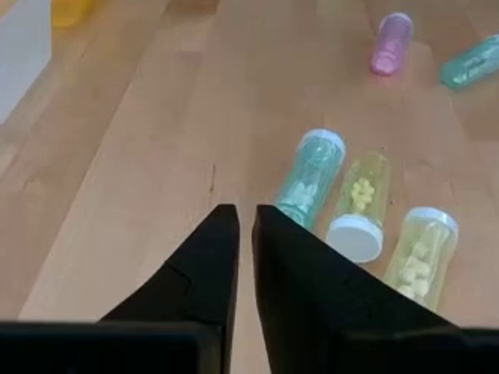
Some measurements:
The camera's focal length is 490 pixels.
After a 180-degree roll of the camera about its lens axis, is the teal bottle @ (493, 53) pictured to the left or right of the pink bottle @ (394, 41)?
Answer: left
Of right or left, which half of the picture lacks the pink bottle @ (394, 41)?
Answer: left
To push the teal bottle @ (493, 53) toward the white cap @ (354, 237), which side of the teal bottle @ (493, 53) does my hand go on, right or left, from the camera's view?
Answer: right
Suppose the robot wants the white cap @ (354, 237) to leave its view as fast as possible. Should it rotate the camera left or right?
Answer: left
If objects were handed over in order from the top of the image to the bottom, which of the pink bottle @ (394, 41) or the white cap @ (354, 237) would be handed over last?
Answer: the white cap
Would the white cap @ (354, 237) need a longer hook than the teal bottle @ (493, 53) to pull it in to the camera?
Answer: no
